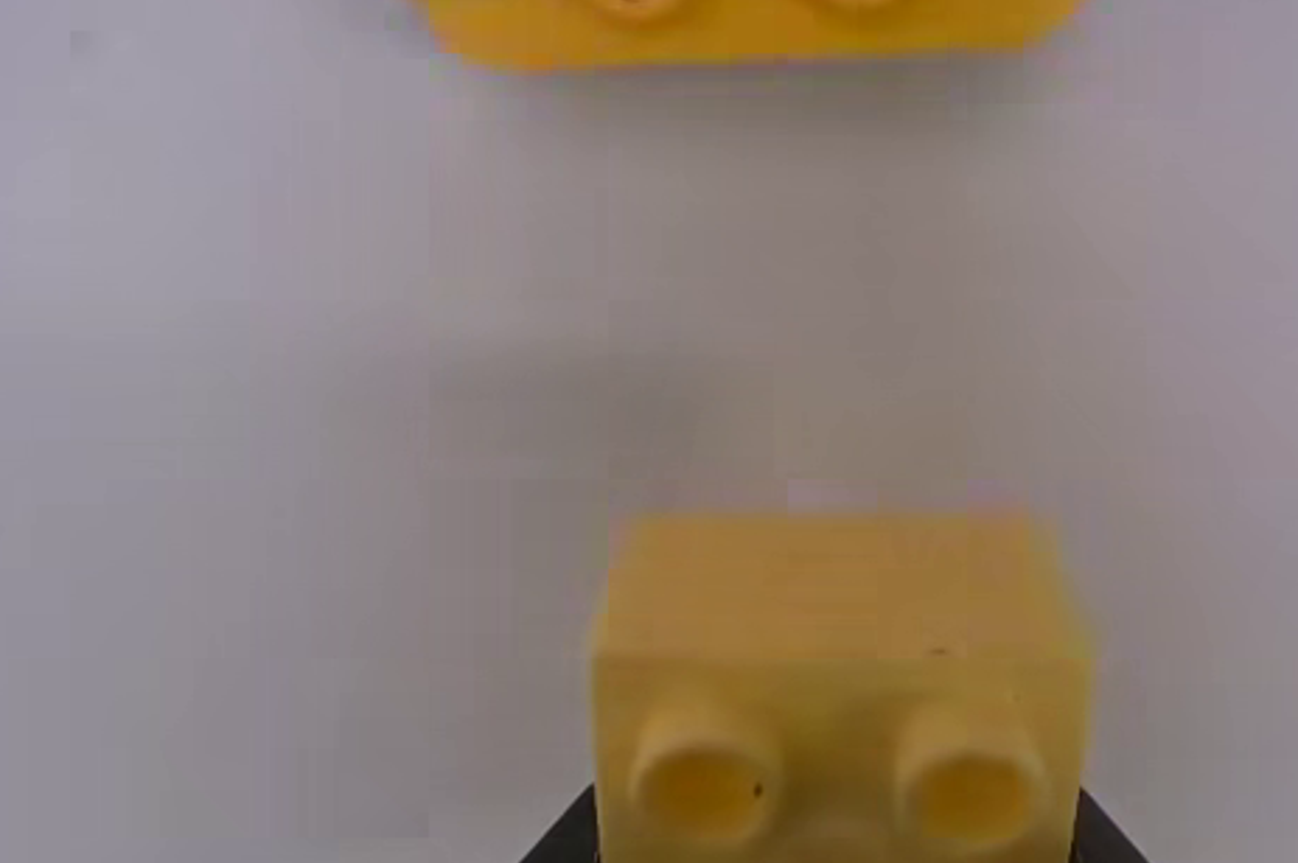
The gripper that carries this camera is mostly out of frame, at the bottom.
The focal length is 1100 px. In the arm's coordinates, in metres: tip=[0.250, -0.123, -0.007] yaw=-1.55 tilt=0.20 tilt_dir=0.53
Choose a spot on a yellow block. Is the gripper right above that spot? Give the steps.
Yellow block: pixel (839, 603)
Spot straight below the gripper: (817, 841)
Error right in the picture ≈ 0.002 m
Error up in the picture ≈ 0.025 m
Picture right, in the arm's axes = (cos(yaw), sin(yaw)) = (cos(-1.55), sin(-1.55)) = (0.021, -1.000)
Picture up, in the arm's axes = (-sin(yaw), cos(yaw)) = (1.000, 0.021)
Move = error right × picture right + error up × picture up = 0.002 × (0.021, -1.000) + 0.025 × (1.000, 0.021) = (0.025, -0.001) m
Target = tip + move = (0.250, -0.123) + (0.025, -0.001) = (0.275, -0.124) m
Distance to move = √(0.025² + (-0.001)²) = 0.025 m
Lined up (within 0.02 m)? 0.025 ≥ 0.02, so no
